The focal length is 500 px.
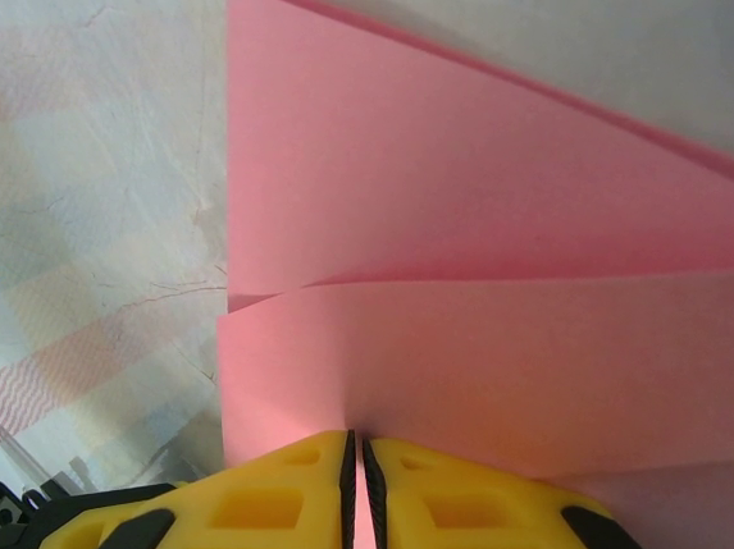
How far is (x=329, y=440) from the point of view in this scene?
0.273 feet

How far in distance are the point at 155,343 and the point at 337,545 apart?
0.092 meters

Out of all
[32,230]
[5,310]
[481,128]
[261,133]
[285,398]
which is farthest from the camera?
[5,310]

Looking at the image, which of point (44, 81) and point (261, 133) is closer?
point (261, 133)

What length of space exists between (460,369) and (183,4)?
6.4 centimetres

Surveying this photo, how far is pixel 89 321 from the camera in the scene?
16.4 centimetres

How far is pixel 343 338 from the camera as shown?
80 mm

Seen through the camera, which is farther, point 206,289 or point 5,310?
point 5,310

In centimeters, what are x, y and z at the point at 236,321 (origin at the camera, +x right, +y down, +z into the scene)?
(-2.5, 0.9, 9.8)

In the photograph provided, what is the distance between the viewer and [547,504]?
6.3 centimetres

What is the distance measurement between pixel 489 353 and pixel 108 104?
84 mm

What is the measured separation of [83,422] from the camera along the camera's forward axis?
244 mm

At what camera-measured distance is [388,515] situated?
0.066m

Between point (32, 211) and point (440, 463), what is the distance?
143 mm

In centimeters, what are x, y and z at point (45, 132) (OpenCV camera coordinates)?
(-7.8, -3.4, 11.9)

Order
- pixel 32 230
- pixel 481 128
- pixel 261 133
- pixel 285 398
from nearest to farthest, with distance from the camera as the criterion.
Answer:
pixel 481 128, pixel 261 133, pixel 285 398, pixel 32 230

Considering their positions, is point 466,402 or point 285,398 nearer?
point 466,402

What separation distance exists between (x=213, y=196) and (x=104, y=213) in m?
0.047

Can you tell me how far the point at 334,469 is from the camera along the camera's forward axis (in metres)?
0.073

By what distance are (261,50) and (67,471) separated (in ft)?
1.287

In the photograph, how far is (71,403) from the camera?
0.241 meters

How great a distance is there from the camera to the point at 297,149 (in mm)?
68

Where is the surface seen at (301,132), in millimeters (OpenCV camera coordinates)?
(-9, -19, 67)
